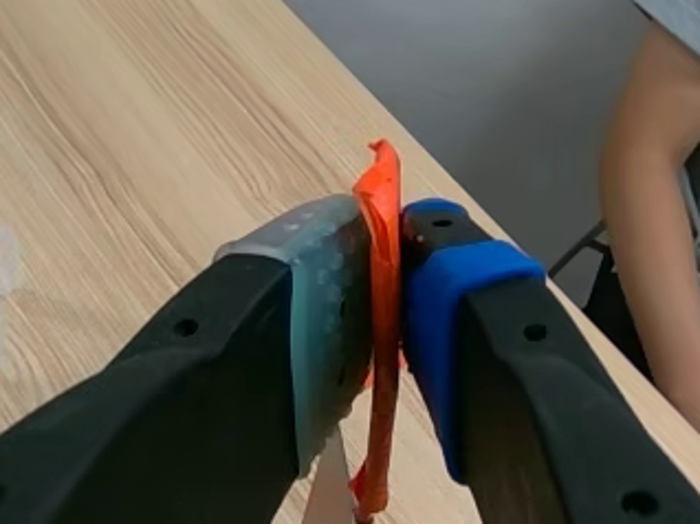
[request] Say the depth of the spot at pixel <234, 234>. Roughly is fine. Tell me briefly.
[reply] Its depth is about 563 millimeters.
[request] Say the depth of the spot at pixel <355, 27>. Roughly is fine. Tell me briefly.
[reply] Its depth is about 995 millimeters.
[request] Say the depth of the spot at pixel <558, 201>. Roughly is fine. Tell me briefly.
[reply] Its depth is about 1172 millimeters.
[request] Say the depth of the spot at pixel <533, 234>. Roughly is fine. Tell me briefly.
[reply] Its depth is about 1229 millimeters.
